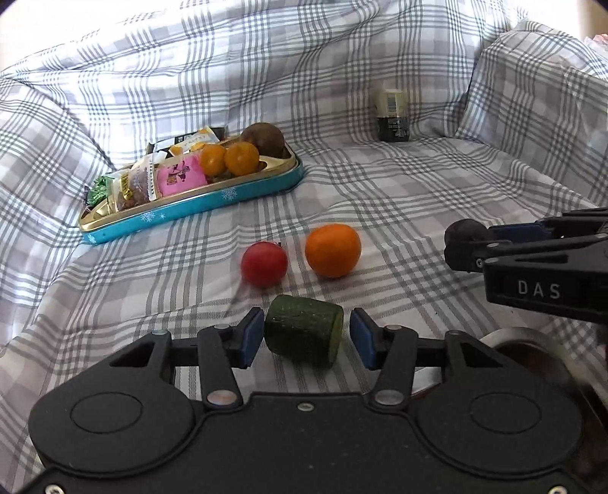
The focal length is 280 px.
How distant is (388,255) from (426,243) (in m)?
0.04

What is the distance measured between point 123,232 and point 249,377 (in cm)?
24.6

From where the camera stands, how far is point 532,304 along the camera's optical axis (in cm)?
8.8

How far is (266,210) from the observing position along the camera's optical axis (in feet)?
0.98

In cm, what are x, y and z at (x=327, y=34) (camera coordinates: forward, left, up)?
(36.6, -3.3, 34.9)

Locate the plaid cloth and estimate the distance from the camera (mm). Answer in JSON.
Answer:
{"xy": [399, 198], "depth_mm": 295}

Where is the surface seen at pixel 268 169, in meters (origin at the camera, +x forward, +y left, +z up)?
(0.305, 0.043, 0.088)

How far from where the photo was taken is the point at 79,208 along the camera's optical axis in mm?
324

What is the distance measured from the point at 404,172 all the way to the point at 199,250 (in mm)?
267

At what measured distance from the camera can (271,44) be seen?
36.2cm

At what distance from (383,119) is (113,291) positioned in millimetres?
463

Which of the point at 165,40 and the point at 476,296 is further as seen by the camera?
the point at 165,40

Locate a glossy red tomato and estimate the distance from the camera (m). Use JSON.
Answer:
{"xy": [264, 264], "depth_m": 0.193}

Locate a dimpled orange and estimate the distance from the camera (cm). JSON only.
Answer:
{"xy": [332, 250], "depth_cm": 19.3}

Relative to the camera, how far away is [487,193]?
0.958ft

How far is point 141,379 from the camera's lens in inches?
2.36

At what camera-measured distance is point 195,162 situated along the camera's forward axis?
1.050 ft

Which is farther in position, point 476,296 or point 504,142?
point 504,142

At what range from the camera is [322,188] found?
0.32m

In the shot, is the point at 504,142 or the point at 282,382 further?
the point at 504,142
